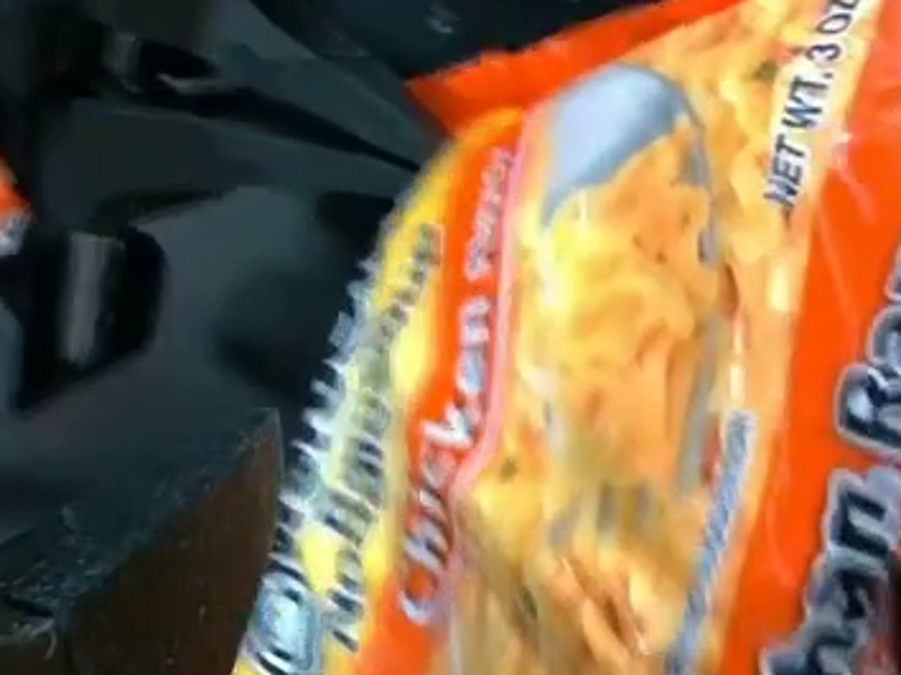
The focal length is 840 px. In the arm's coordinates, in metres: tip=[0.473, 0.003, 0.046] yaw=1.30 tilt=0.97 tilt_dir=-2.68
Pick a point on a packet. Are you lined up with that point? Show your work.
Packet: at (657, 390)
Spot straight below the gripper: (557, 451)
Gap right in the image ≈ 0.019 m
Gap up in the image ≈ 0.004 m
Image right, in the arm's axes = (cos(yaw), sin(yaw)) = (cos(1.30), sin(1.30)) = (0.267, 0.964)
Image up, in the arm's axes = (-sin(yaw), cos(yaw)) = (-0.964, 0.267)
Move = gap right × image right + gap up × image up = 0.019 × (0.267, 0.964) + 0.004 × (-0.964, 0.267) = (0.001, 0.019) m
New position = tip + move = (0.473, 0.003) + (0.001, 0.019) = (0.474, 0.022) m
Length of the move = √(0.001² + 0.019²) = 0.019 m
Lined up (within 0.02 m)? 0.019 < 0.02, so yes
